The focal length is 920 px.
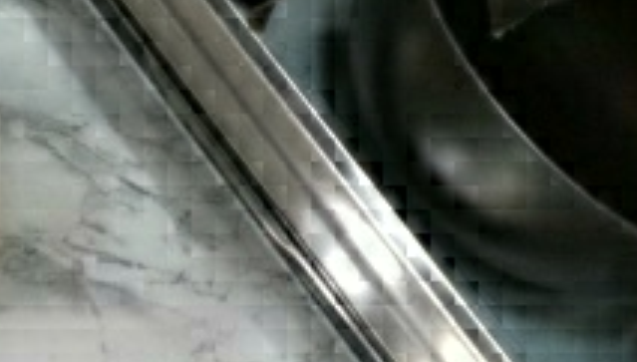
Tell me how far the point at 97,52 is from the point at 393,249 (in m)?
0.122

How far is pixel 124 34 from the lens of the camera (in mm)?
290

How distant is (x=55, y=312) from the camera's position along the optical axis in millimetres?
255

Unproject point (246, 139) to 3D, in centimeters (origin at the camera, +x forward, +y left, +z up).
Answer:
(28.2, 2.2, 1.3)

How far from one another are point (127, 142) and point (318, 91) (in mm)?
66

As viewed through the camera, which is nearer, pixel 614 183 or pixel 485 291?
pixel 485 291

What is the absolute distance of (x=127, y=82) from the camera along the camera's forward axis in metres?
0.312

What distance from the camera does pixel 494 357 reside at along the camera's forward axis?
0.921 ft

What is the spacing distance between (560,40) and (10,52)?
0.221 m

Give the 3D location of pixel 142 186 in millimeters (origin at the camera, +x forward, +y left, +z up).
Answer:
(295, 57, -2)

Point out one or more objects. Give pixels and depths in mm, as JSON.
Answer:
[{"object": "black bowl", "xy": [602, 142], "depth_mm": 379}]

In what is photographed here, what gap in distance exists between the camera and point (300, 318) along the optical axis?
1.005ft

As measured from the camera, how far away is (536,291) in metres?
0.331

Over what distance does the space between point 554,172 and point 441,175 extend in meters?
0.036

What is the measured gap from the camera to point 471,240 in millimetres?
295

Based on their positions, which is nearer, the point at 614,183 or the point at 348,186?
the point at 348,186

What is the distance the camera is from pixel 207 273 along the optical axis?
29.3cm
